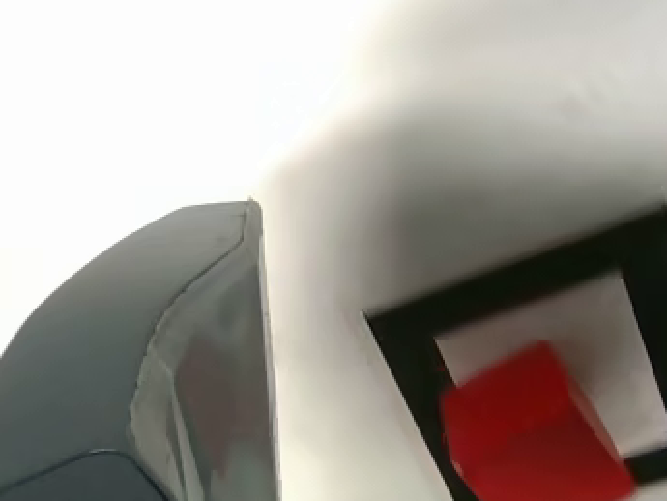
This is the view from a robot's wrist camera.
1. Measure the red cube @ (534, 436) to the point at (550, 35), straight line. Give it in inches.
4.5 in
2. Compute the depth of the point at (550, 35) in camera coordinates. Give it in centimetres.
21.6 cm
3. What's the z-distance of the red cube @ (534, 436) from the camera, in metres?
0.229 m
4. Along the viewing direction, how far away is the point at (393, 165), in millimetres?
231 mm
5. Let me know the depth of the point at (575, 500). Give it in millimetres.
238 mm
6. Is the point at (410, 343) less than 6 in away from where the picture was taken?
no
